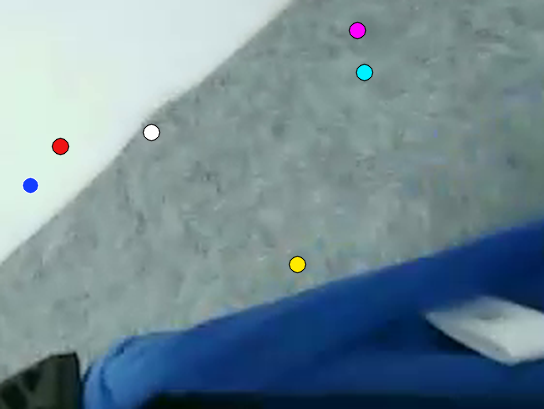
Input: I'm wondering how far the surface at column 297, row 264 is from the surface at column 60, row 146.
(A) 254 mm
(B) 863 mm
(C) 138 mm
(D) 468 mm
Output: C
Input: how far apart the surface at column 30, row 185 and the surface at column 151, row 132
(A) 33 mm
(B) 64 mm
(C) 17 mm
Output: B
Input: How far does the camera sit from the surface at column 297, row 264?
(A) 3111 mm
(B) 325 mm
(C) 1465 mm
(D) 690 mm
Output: B
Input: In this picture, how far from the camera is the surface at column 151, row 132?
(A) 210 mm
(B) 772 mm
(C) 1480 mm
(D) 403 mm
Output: D
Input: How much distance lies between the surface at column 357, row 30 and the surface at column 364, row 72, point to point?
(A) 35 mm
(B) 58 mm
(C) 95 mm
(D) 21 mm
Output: D
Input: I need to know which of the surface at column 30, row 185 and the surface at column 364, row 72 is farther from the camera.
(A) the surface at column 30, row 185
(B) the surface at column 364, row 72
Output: A
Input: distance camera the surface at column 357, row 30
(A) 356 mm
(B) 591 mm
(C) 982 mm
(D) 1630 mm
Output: A
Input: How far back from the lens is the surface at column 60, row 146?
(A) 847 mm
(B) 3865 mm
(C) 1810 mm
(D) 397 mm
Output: D
